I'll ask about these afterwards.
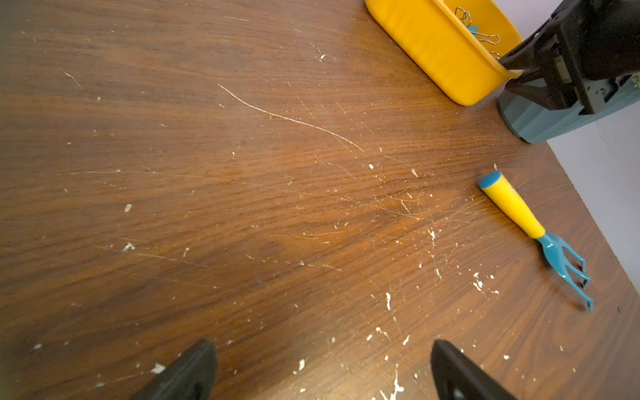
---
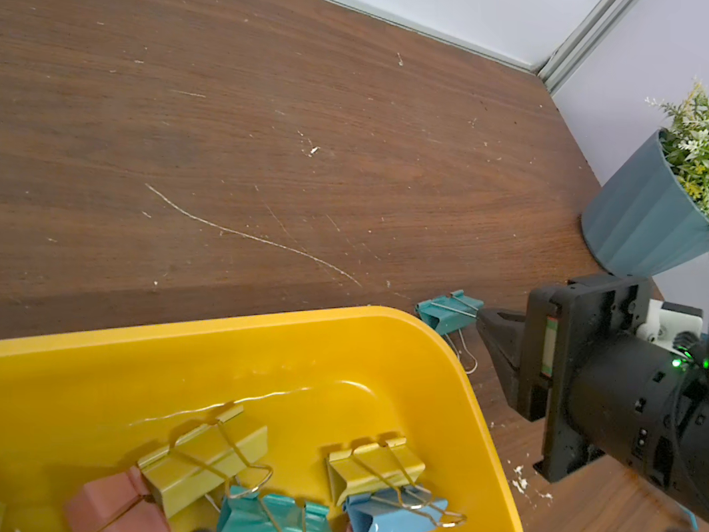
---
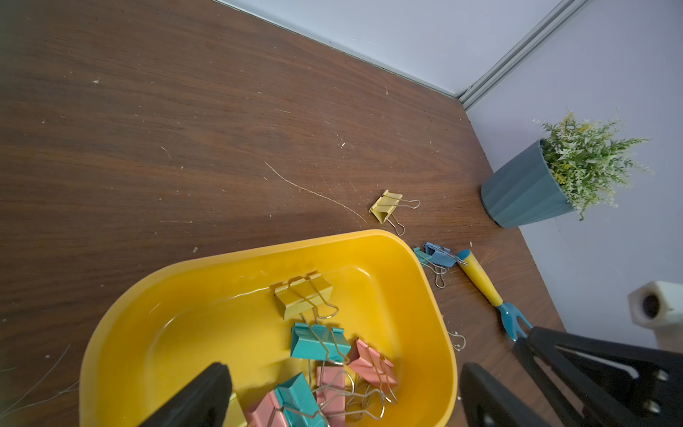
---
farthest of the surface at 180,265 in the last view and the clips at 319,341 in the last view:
the clips at 319,341 in the last view
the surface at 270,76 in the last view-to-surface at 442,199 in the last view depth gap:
109 mm
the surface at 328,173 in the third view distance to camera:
319 mm
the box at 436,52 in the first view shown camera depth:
308 mm
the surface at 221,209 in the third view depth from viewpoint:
233 mm
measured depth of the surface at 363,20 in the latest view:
418 mm
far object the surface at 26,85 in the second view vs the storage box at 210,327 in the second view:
the surface at 26,85 in the second view
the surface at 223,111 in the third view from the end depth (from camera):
185 mm
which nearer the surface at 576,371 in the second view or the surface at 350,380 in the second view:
the surface at 576,371 in the second view
